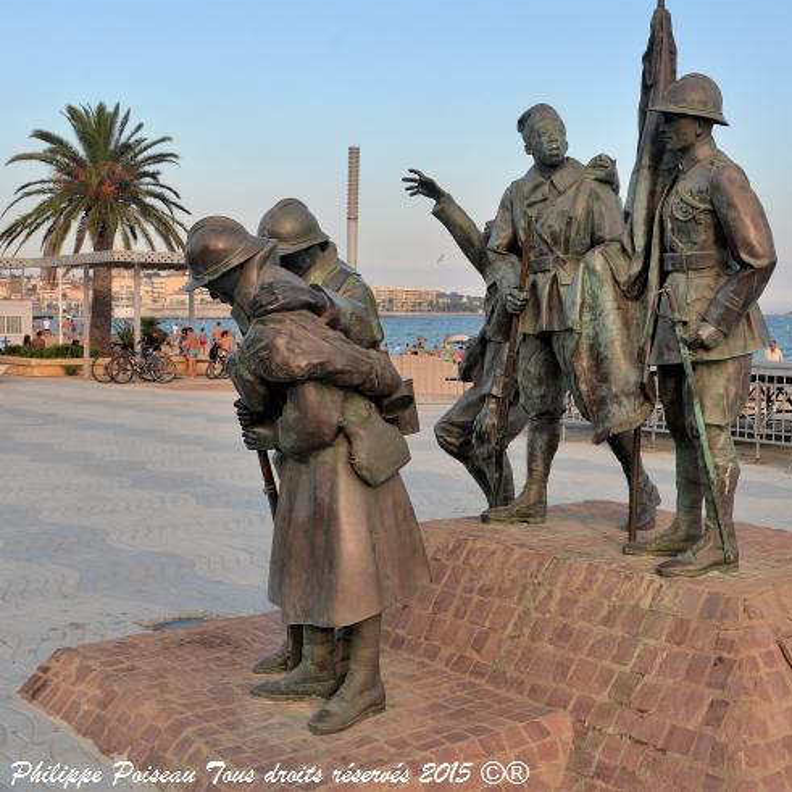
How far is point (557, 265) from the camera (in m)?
5.62
